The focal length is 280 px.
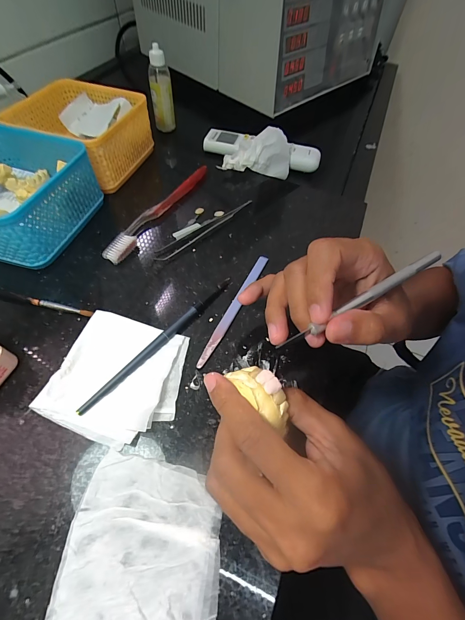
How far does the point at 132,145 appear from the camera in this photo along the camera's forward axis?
1.165 ft

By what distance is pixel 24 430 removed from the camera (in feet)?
0.664

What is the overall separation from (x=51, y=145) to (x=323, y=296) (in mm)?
339

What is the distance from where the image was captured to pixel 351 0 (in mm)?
465

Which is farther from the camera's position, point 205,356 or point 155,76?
point 155,76

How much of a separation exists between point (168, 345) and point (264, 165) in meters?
0.289

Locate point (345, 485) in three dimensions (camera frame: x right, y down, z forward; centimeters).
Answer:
(5.5, 8.6, 13.9)

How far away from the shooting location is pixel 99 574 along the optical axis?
16.3cm

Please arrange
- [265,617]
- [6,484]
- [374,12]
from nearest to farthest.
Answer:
[265,617]
[6,484]
[374,12]

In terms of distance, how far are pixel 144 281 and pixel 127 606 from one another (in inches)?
9.07

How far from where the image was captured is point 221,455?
149 millimetres

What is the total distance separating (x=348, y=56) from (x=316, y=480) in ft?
2.305

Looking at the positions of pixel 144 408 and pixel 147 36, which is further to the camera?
pixel 147 36

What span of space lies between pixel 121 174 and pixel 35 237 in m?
0.143

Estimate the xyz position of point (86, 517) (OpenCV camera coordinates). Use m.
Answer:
(-0.092, 0.130, 0.177)

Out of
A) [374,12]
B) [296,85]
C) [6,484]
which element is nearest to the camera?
[6,484]

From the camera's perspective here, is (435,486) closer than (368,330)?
No

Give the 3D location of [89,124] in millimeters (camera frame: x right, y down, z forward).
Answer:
(-185, -240, 366)

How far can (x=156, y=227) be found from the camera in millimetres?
320

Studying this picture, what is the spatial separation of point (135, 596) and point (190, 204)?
0.343m

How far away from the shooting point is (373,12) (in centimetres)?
51.9

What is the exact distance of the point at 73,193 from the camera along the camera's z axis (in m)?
0.289

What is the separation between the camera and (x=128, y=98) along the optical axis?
0.369 m
